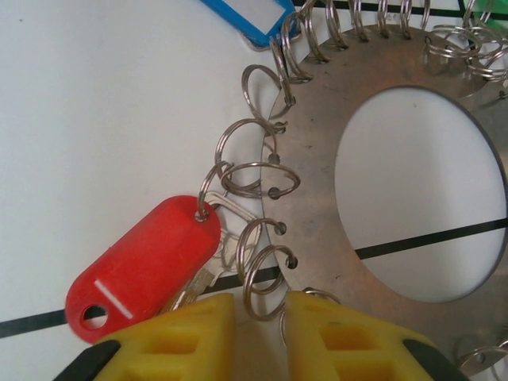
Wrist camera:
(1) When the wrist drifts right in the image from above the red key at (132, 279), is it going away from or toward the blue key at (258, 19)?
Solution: Toward
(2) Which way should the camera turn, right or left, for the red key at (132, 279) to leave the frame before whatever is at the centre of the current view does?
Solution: Right
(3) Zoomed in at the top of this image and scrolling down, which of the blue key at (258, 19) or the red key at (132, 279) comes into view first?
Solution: The blue key
